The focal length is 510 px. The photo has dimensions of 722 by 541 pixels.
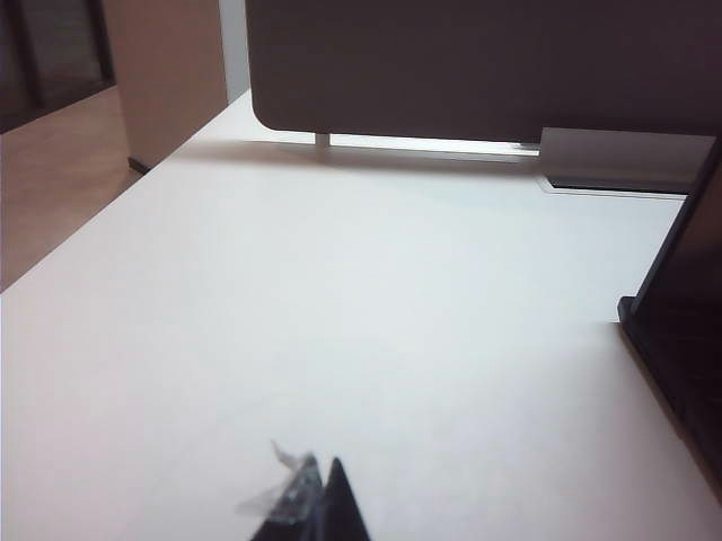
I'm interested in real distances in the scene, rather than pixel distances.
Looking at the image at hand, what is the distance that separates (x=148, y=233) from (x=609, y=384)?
0.427 metres

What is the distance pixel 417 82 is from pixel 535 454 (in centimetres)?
55.6

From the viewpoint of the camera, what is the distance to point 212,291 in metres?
0.422

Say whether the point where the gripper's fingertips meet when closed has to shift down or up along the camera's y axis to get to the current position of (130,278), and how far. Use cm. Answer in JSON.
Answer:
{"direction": "up", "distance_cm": 3.2}

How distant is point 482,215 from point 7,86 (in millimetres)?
3356

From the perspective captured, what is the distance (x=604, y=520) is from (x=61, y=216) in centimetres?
215.0

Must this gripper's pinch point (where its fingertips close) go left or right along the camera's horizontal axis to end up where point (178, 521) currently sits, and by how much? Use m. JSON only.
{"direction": "left", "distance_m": 0.082}

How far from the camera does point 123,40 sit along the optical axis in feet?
6.516

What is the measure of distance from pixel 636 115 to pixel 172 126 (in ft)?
5.926

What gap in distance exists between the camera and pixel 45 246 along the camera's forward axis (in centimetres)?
174.5

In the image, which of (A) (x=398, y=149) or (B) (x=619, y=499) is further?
(A) (x=398, y=149)

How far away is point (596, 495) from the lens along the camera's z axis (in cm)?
26.5

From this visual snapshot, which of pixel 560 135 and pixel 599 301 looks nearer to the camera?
pixel 599 301

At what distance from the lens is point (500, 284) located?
1.468ft

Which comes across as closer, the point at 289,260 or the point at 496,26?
the point at 289,260

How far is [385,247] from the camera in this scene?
50.1 cm

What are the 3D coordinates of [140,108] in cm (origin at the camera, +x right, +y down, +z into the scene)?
(-94.6, -67.2, 211.7)

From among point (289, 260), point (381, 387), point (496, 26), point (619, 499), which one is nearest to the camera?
point (619, 499)

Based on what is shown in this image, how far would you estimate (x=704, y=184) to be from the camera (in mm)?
306

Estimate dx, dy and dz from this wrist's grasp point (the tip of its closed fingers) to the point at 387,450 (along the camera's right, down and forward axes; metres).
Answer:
(0.019, 0.062, 0.191)

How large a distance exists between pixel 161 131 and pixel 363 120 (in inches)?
64.42

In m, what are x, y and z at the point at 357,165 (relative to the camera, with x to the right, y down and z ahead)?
(-0.019, -0.150, 0.716)

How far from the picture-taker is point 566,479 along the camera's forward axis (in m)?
0.272

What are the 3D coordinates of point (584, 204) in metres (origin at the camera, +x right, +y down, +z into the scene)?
(0.257, -0.081, 0.615)

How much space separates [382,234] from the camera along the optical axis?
52.6 centimetres

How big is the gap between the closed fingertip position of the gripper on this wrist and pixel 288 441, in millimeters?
206

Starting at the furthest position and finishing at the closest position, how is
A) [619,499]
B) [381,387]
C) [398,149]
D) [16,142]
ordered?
[16,142] > [398,149] > [381,387] > [619,499]
